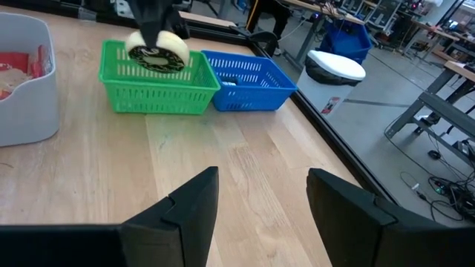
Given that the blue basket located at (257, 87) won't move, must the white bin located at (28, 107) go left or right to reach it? right
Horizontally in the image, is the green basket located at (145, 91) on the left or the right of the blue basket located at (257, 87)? left
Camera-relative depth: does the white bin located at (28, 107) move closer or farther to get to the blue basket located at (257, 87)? farther
